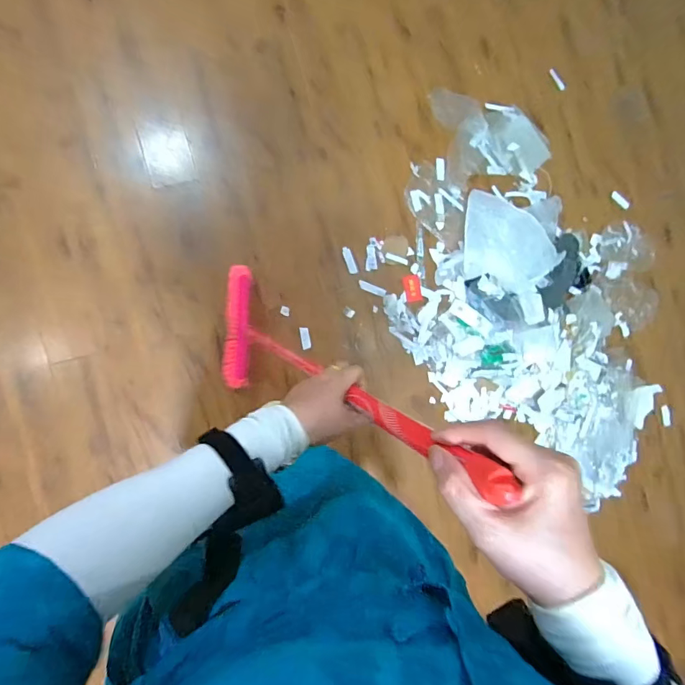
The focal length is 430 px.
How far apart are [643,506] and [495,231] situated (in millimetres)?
1046

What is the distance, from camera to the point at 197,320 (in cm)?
129.7

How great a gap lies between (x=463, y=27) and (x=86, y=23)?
1155 millimetres

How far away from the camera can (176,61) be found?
49.64 inches

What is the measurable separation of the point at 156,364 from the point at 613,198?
1619 mm

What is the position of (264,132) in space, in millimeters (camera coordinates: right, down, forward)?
(-235, -633, 1299)

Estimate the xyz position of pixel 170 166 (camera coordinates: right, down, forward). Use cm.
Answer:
(-48.9, -50.0, 122.8)

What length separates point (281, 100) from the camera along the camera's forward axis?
1.306 m

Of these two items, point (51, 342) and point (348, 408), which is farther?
point (51, 342)

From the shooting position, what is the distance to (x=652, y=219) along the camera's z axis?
151.1 centimetres

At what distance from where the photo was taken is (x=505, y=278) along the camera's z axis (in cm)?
133.1

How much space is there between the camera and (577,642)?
0.839ft

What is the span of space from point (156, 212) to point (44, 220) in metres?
0.293

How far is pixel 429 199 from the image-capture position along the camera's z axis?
4.527 feet

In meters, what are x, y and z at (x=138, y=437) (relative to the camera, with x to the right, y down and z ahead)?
(-0.573, 0.266, 1.212)

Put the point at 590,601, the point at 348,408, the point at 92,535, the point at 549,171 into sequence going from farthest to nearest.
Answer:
the point at 549,171, the point at 348,408, the point at 92,535, the point at 590,601

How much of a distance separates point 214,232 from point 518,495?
3.912 feet

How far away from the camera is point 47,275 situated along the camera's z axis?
1174 mm

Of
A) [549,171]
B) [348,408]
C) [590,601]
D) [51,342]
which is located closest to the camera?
[590,601]

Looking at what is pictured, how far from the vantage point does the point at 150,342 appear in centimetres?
126.5

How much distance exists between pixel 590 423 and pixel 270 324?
1.089 meters

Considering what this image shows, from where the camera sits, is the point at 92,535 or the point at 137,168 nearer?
the point at 92,535

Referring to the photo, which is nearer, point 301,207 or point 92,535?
point 92,535
